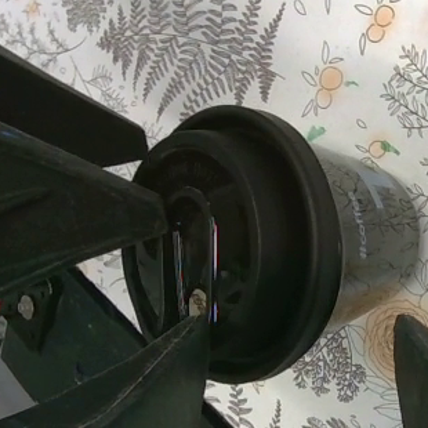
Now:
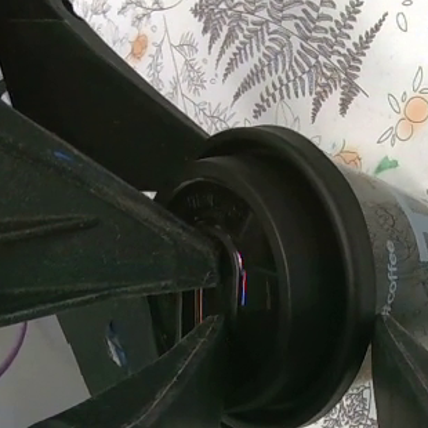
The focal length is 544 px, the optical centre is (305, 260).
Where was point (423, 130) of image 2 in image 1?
[340, 94]
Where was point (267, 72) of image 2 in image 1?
[185, 82]
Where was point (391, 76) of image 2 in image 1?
[301, 56]
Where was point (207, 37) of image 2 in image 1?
[119, 65]
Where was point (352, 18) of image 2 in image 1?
[254, 15]
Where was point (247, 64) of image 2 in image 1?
[164, 79]
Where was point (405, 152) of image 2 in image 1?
[329, 118]
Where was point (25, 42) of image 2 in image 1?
moved
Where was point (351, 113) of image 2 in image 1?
[272, 97]
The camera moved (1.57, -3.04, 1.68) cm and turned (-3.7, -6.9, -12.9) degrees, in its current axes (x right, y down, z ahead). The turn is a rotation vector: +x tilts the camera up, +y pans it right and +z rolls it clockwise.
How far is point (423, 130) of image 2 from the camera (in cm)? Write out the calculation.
Same point in image 1: (340, 94)
Lens distortion: small
Corrected for the turn = (340, 94) rotated by (3.7, 6.9, 12.9) degrees = (450, 72)
Shift in y = 72 − 130 = -58 px
Pixels from centre = 72 − 260 = -188 px
Depth = (focal length × move down − pixels from centre × move ahead) ÷ shift = (544 × (-3.04) − (-188) × 1.68) ÷ (-58) = (-1653.76 − (-315.84)) ÷ (-58) = -1337.92 ÷ (-58) = 23.1 cm
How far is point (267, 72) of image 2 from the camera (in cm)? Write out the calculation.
Same point in image 1: (185, 82)
Lens distortion: small
Corrected for the turn = (185, 82) rotated by (3.7, 6.9, 12.9) degrees = (296, 30)
Shift in y = 30 − 72 = -42 px
Pixels from centre = 30 − 260 = -230 px
Depth = (focal length × move down − pixels from centre × move ahead) ÷ shift = (544 × (-3.04) − (-230) × 1.68) ÷ (-42) = (-1653.76 − (-386.4)) ÷ (-42) = -1267.36 ÷ (-42) = 30.2 cm
